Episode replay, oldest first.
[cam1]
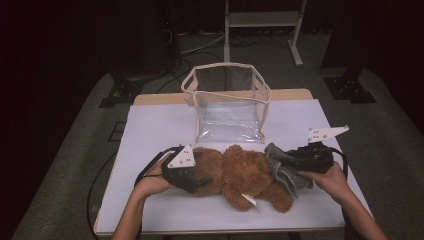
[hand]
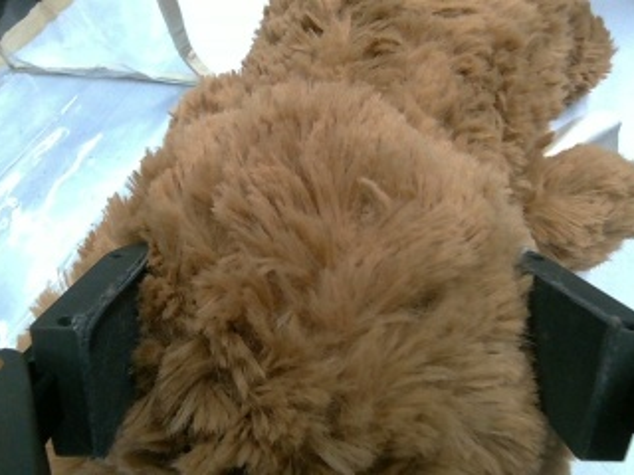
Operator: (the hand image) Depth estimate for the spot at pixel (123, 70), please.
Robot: roughly 32.1 centimetres
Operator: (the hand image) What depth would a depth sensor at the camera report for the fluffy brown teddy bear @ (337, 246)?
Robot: roughly 7.6 centimetres
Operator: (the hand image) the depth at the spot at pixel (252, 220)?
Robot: roughly 7.8 centimetres
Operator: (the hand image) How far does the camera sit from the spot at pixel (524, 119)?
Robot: roughly 14.3 centimetres
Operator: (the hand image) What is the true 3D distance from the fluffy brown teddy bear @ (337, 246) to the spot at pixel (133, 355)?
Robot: roughly 4.2 centimetres
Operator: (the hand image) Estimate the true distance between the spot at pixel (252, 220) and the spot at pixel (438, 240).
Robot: roughly 3.3 centimetres
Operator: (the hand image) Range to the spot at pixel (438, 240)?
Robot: roughly 7.7 centimetres
